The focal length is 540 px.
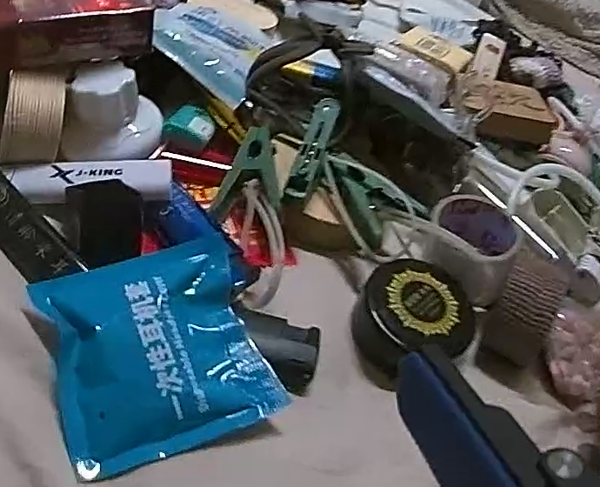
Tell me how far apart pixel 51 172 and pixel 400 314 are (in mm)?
146

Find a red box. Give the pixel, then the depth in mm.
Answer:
(49, 22), 187 mm

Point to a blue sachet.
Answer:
(170, 352)

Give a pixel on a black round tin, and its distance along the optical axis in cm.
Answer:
(418,309), 19.8 cm

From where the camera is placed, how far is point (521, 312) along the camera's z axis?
0.193 m

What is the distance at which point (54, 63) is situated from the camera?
199 mm

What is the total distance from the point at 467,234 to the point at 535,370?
0.068 metres

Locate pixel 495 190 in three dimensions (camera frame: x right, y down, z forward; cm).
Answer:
(10.2, -2.5, 26.3)

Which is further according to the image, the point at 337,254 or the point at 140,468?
the point at 337,254

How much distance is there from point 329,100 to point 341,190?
4.0 cm

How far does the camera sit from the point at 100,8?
201 mm

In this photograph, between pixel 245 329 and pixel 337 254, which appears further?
pixel 337 254

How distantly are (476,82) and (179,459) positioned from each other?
305 millimetres

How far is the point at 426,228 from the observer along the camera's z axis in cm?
21.7

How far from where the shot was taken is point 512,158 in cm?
30.7

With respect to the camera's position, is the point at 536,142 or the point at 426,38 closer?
the point at 536,142

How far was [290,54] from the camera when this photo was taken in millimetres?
245

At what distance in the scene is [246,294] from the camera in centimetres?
19.8

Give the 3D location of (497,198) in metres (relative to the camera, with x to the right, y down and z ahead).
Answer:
(0.101, -0.021, 0.258)

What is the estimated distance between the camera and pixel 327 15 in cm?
36.7
